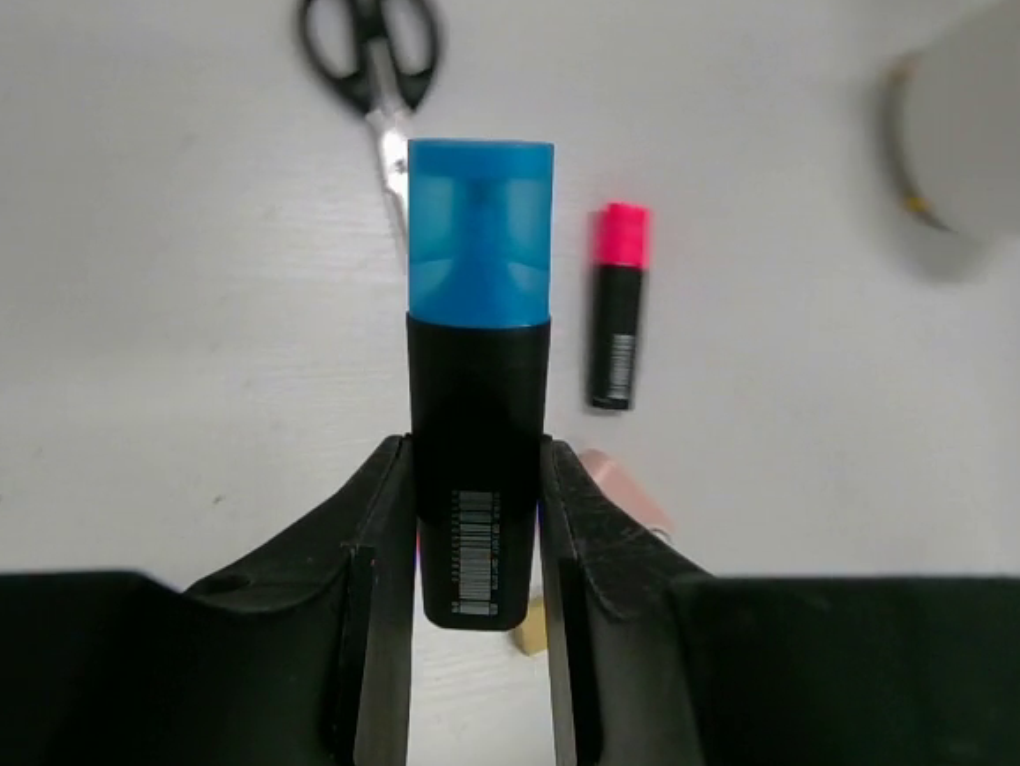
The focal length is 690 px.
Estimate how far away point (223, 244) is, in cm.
28.5
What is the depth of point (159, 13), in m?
0.278
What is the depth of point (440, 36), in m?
0.323
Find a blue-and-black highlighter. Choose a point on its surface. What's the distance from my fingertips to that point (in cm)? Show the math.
Where the fingertips would meet: at (486, 452), depth ≈ 14.9 cm
Blue-and-black highlighter: at (479, 322), depth ≈ 12.4 cm
Ahead = object depth − fingertip depth = 12.4 − 14.9 = -2.5 cm
Right of the fingertips ≈ 0.0 cm
Down from the fingertips ≈ -2.6 cm
Distance = √(ahead² + right² + down²) = √((-2.5)² + 0.0² + (-2.6)²) = 3.6 cm
